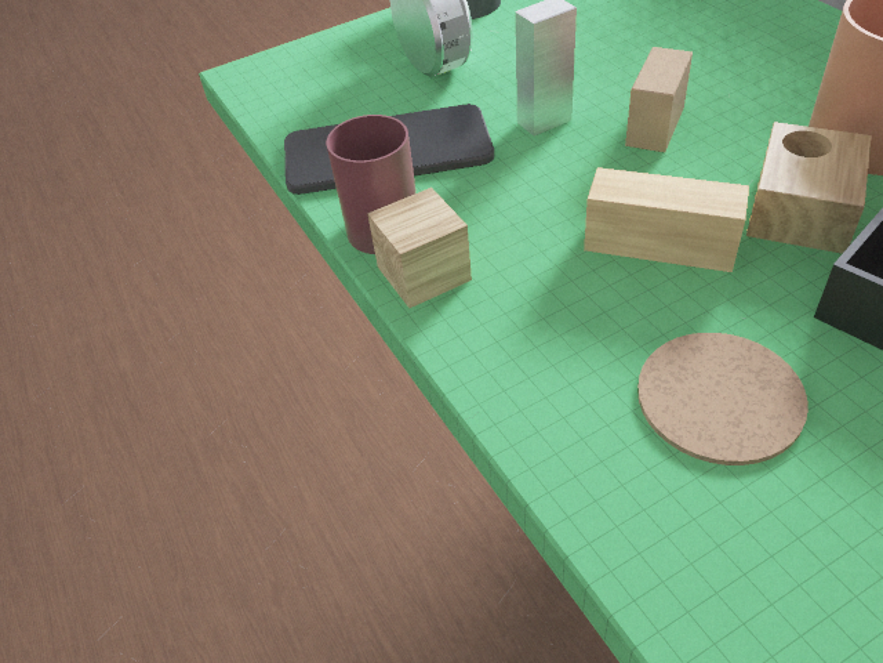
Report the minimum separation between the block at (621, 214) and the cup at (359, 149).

112 mm

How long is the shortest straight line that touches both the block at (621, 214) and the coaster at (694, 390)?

56 mm

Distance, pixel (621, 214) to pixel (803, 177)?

115 mm

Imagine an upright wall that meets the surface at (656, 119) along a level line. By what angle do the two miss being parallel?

0 deg

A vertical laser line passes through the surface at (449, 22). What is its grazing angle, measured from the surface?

20 deg

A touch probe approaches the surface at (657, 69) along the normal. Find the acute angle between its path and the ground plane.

90 deg

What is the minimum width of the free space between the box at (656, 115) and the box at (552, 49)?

48 mm

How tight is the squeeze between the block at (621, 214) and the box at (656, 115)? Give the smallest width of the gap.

84 mm

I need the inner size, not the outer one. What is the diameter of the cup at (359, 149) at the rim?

48 mm

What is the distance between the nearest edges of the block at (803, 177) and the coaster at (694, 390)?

93 mm

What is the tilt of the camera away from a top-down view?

43 deg

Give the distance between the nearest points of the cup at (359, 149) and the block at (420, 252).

7 mm

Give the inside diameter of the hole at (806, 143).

30 mm

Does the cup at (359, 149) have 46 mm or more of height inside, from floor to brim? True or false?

true

